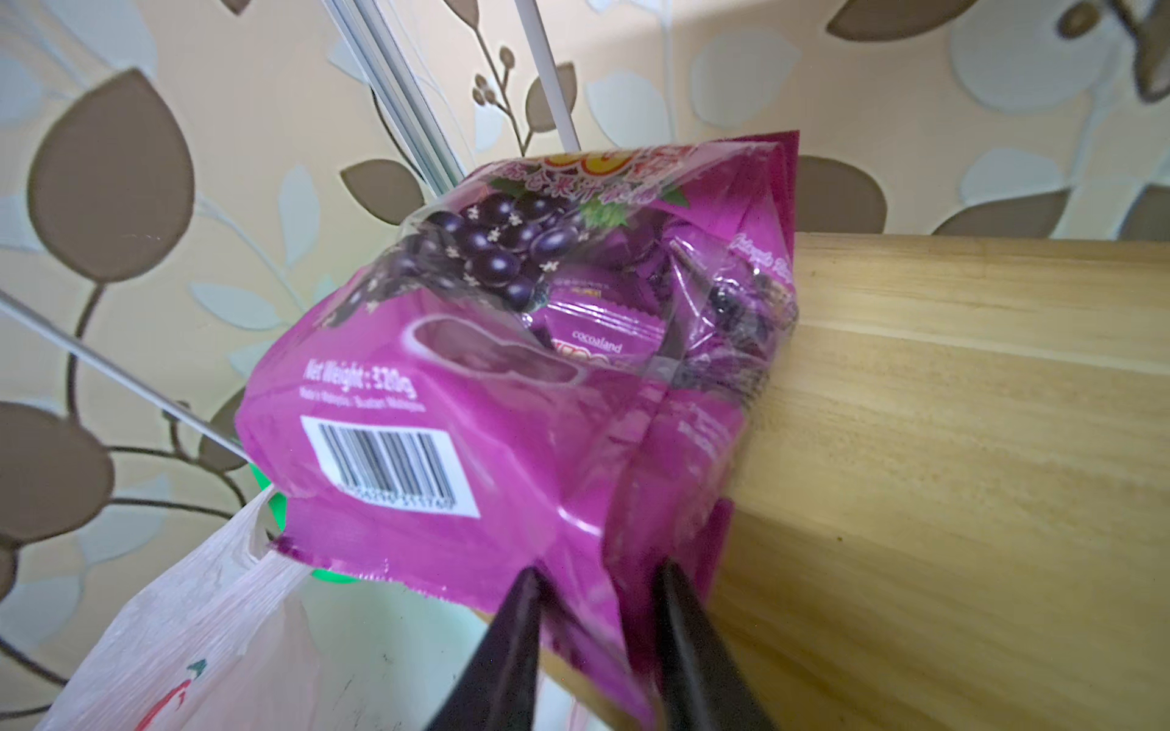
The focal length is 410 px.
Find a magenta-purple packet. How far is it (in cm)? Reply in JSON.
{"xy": [489, 417], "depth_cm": 7.9}
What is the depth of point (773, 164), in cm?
12.8
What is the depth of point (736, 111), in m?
0.337
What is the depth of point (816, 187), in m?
0.348
